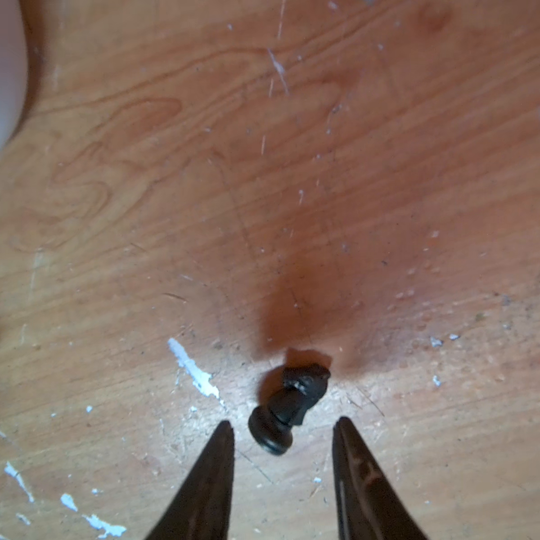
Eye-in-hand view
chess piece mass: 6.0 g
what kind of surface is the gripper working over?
It's a worn, scratched wood-grain surface with some chipped pale spots.
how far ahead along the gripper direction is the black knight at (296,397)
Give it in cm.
Around 1.5 cm
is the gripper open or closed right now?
open
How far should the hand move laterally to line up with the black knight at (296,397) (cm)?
Right by 0.3 cm
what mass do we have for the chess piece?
The chess piece's mass is listed as 6.0 g.
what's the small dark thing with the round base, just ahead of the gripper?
a black chess knight
